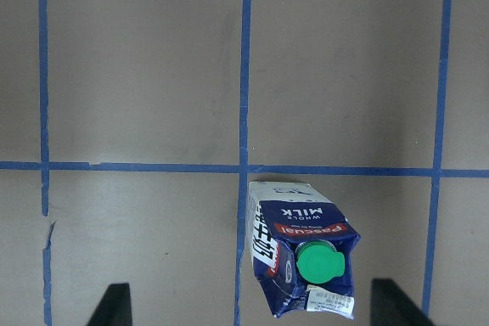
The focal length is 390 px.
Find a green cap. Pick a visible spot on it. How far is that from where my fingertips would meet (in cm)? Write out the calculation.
Where the fingertips would meet: at (248, 289), depth ≈ 16.0 cm
Green cap: at (320, 263), depth ≈ 29.7 cm
Forward = object depth − fingertip depth = 29.7 − 16.0 = 13.7 cm
Right of the fingertips ≈ 6.5 cm
Down from the fingertips ≈ 3.0 cm
Straight-line distance = √(forward² + right² + down²) = √(13.7² + 6.5² + 3.0²) = 15.5 cm
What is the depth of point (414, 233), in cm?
48.9
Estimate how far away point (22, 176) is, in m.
0.487
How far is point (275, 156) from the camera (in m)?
0.482
